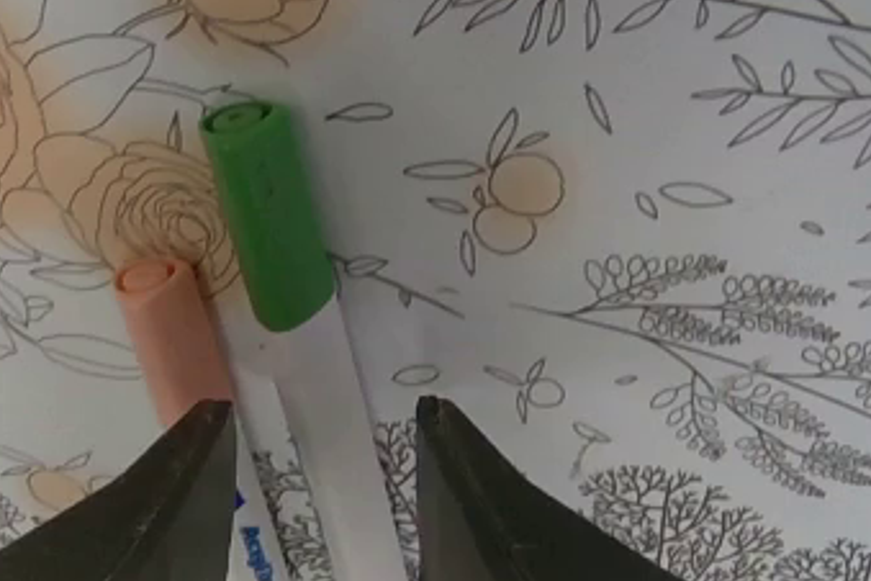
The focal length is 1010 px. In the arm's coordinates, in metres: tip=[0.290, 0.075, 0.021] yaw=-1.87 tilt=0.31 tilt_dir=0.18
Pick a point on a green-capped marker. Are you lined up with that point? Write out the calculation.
Green-capped marker: pixel (255, 152)
Spot straight below the gripper: (329, 395)
Error right in the image ≈ -0.010 m
Error up in the image ≈ 0.041 m
Image right, in the arm's axes = (cos(yaw), sin(yaw)) = (cos(-1.87), sin(-1.87)) = (-0.295, -0.956)
Image up, in the arm's axes = (-sin(yaw), cos(yaw)) = (0.956, -0.295)
Move = error right · image right + error up · image up = -0.010 · (-0.295, -0.956) + 0.041 · (0.956, -0.295) = (0.042, -0.003) m
Target = tip + move = (0.290, 0.075) + (0.042, -0.003) = (0.332, 0.072) m
Length of the move = √(0.042² + (-0.003)²) = 0.042 m
Lined up (within 0.02 m)? 0.042 ≥ 0.02, so no
